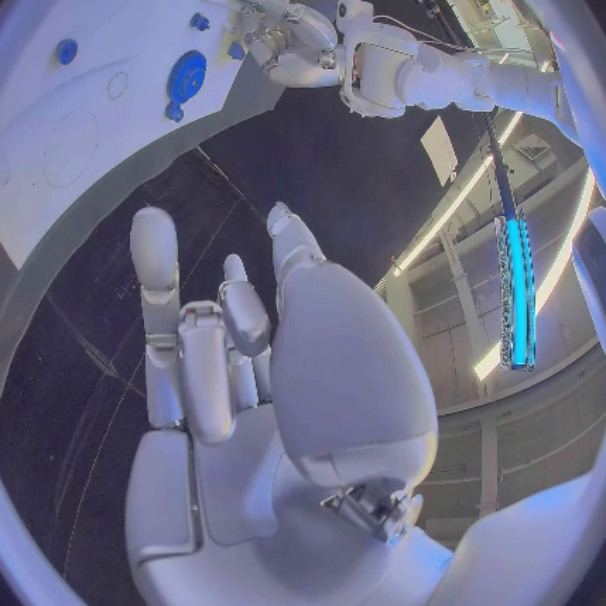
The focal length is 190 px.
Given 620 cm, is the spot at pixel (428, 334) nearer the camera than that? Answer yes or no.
Yes
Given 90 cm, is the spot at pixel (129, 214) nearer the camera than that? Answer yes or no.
Yes
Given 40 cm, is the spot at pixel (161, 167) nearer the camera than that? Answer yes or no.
Yes
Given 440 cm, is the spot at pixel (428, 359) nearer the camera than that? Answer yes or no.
Yes
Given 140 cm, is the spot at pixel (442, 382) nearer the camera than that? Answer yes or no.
No
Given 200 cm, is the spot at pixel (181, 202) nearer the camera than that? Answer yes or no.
Yes
